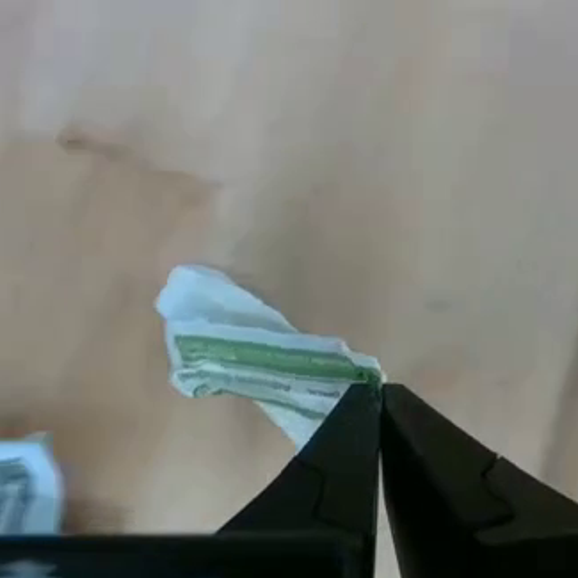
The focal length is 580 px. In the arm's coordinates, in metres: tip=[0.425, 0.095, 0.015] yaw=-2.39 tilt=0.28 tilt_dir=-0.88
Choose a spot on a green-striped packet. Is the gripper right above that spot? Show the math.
Green-striped packet: pixel (251, 363)
Where the gripper would land: (379, 391)
Error right in the image ≈ -0.027 m
Error up in the image ≈ 0.008 m
Image right, in the arm's axes = (cos(yaw), sin(yaw)) = (cos(-2.39), sin(-2.39)) = (-0.731, -0.683)
Image up, in the arm's axes = (-sin(yaw), cos(yaw)) = (0.683, -0.731)
Move = error right × image right + error up × image up = -0.027 × (-0.731, -0.683) + 0.008 × (0.683, -0.731) = (0.025, 0.013) m
Target = tip + move = (0.425, 0.095) + (0.025, 0.013) = (0.450, 0.108) m
Length of the move = √(0.025² + 0.013²) = 0.028 m
Lined up (within 0.02 m)? 0.028 ≥ 0.02, so no
